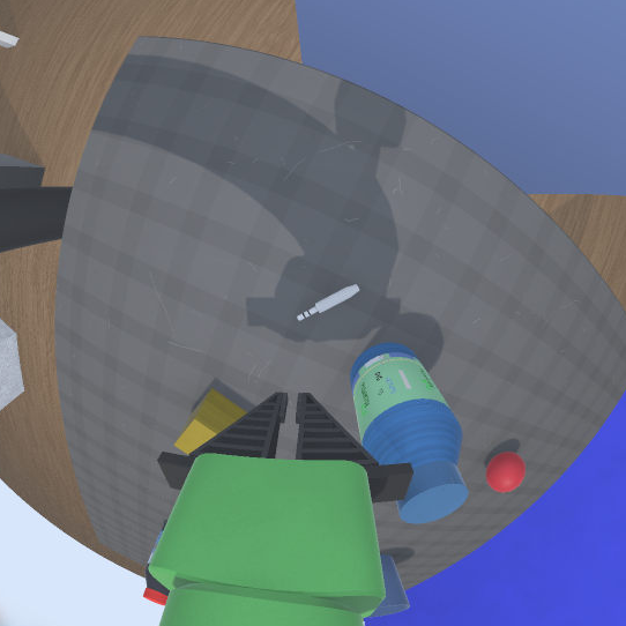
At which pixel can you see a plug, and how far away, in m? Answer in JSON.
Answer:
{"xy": [330, 300], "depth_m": 0.170}

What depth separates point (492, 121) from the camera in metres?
0.39

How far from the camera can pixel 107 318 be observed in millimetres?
183

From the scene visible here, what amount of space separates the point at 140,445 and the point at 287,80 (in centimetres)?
32.8

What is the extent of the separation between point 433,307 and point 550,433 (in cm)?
23.8

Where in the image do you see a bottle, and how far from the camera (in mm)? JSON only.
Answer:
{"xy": [409, 429], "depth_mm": 111}

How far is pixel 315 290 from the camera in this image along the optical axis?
175mm

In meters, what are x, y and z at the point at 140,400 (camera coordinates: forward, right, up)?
(0.207, -0.149, -0.075)

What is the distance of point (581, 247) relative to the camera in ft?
2.59

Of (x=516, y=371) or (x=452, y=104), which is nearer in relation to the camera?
(x=516, y=371)

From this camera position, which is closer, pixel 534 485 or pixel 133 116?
pixel 133 116

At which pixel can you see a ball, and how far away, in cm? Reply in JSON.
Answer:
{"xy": [505, 471], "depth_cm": 19.5}

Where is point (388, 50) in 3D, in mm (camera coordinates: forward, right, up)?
(334, 131, 458)

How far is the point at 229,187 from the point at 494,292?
18.9 centimetres

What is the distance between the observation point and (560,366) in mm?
193

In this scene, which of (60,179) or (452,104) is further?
(60,179)

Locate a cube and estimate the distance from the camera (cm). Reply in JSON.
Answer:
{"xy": [208, 420], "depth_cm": 17.1}

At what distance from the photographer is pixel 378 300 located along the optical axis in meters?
0.18

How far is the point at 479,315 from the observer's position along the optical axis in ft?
0.58

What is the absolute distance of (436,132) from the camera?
140mm

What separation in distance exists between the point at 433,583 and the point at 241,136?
2.524ft
